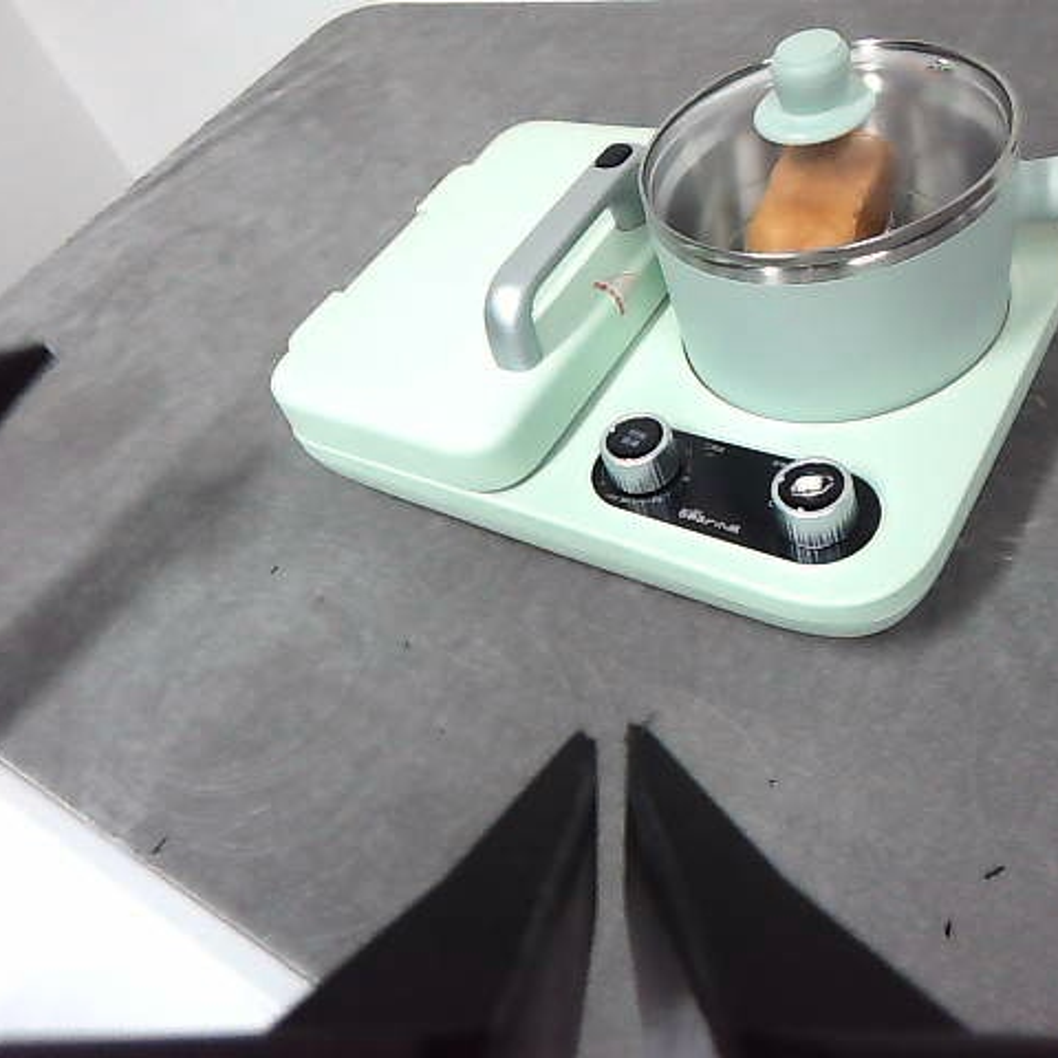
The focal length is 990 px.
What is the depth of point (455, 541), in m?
0.535
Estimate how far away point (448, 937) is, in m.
0.077
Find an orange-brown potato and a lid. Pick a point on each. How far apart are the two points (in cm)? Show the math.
Orange-brown potato: pixel (832, 188), depth ~ 41.1 cm
Lid: pixel (948, 115), depth ~ 42.4 cm
Gap in the image plane ~ 6.3 cm
Depth gap = 42.4 - 41.1 = 1.3 cm
Total distance = sqrt(gap in the image plane**2 + depth gap**2) = sqrt(6.3**2 + 1.3**2) = 6.4 cm
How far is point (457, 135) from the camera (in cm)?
82.1
